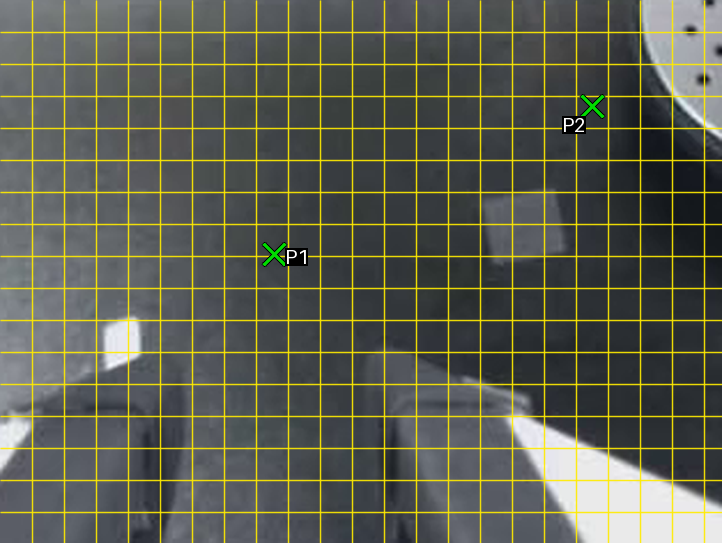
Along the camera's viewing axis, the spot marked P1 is 38.9 centimetres out.
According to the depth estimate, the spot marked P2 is 39.6 centimetres from the camera.
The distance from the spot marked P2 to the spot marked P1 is 9.2 centimetres.
